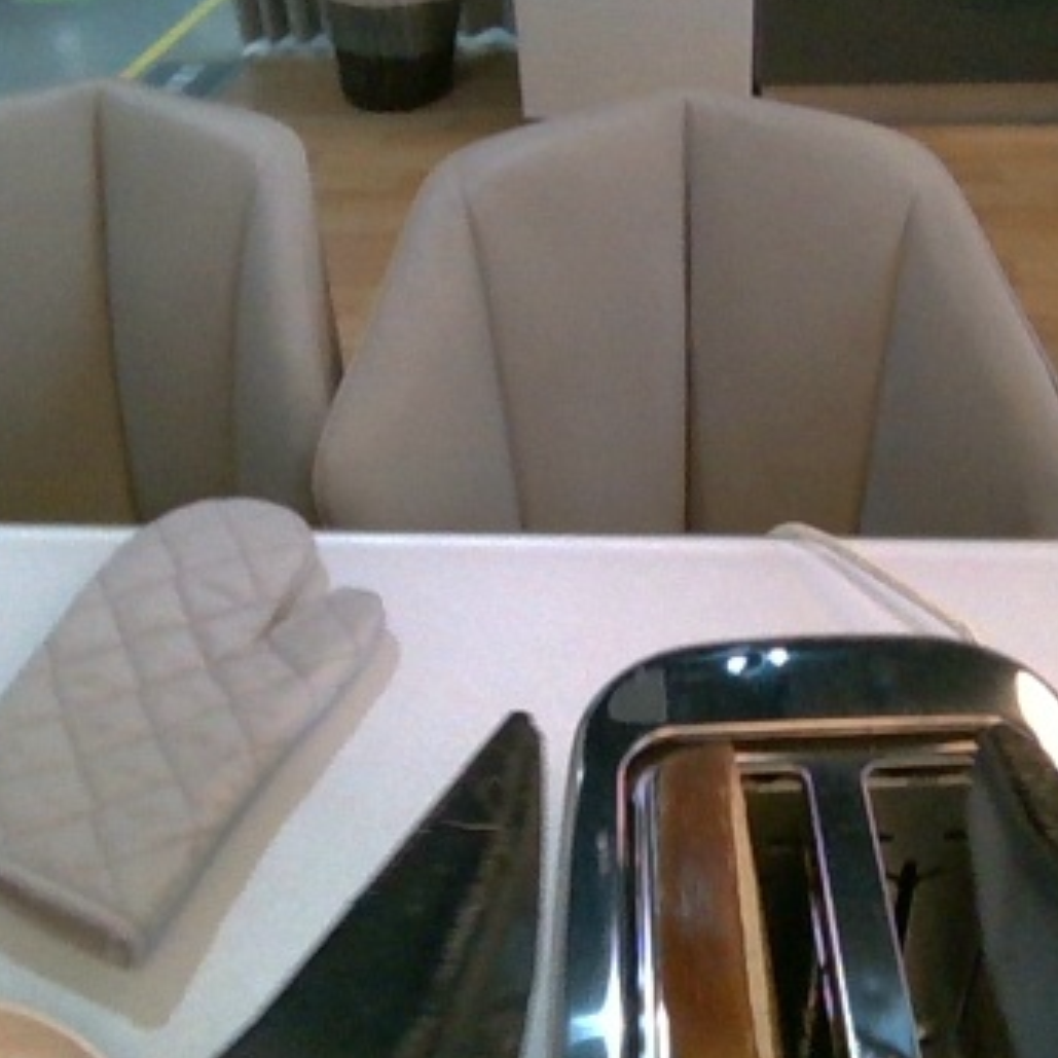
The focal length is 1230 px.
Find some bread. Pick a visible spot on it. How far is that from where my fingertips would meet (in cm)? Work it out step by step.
Where the fingertips would meet: pixel (747, 762), depth ≈ 10.0 cm
Bread: pixel (717, 982), depth ≈ 26.4 cm
Ahead = object depth - fingertip depth = 26.4 - 10.0 = 16.4 cm
Right of the fingertips ≈ 0.6 cm
Down from the fingertips ≈ 8.4 cm
Distance = sqrt(ahead^2 + right^2 + down^2) = sqrt(16.4^2 + 0.6^2 + 8.4^2) = 18.4 cm
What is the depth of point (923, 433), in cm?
84.5
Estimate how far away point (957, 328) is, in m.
0.815
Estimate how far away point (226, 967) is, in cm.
50.7
